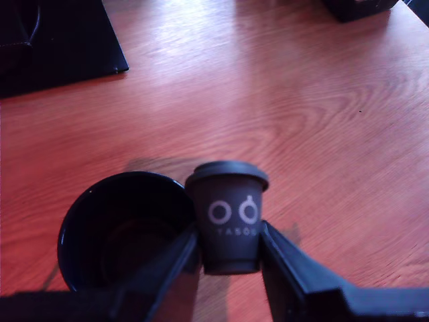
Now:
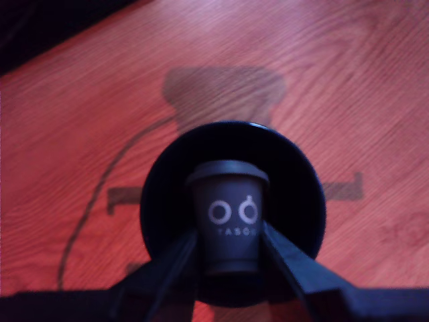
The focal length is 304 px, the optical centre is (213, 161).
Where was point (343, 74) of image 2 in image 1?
[252, 162]
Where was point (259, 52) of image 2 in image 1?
[193, 134]
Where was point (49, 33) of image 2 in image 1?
[22, 83]
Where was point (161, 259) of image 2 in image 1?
on the gripper
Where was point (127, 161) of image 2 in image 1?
[59, 199]
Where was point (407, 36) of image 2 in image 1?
[300, 145]
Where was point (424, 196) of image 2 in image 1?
hidden
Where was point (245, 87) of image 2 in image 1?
[177, 158]
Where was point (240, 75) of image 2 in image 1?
[174, 148]
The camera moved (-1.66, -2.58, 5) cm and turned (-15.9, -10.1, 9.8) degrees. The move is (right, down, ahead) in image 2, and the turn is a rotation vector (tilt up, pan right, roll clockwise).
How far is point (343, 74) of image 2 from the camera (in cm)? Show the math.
In image 1: (252, 162)
Lens distortion: small
Corrected for the turn = (252, 162) rotated by (15.9, 10.1, -9.8) degrees = (303, 62)
Disparity in x = 303 − 343 = -40 px
Pixels from centre = 303 − 213 = 90 px
Depth = (focal length × move right − pixels from centre × move ahead) / disparity = (304 × (-1.66) − 90 × 5) / (-40) = (-504.64 − 450) / (-40) = -954.64 / (-40) = 23.9 cm
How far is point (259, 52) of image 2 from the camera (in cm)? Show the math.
In image 1: (193, 134)
Lens distortion: small
Corrected for the turn = (193, 134) rotated by (15.9, 10.1, -9.8) degrees = (235, 44)
Disparity in x = 235 − 259 = -24 px
Pixels from centre = 235 − 213 = 22 px
Depth = (focal length × move right − pixels from centre × move ahead) / disparity = (304 × (-1.66) − 22 × 5) / (-24) = (-504.64 − 110) / (-24) = -614.64 / (-24) = 25.6 cm
